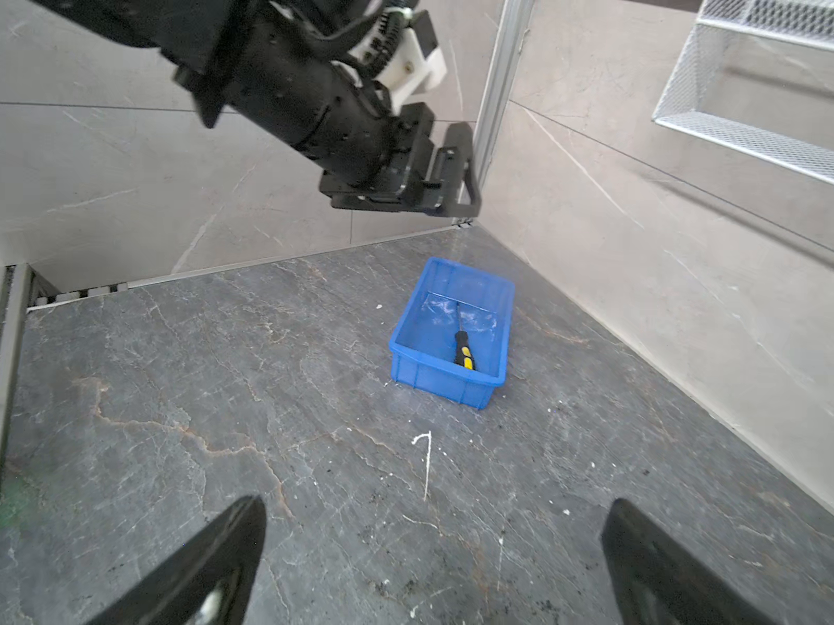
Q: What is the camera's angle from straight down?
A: 50°
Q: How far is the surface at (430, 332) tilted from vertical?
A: 89°
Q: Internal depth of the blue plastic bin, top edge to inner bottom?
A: 2 inches
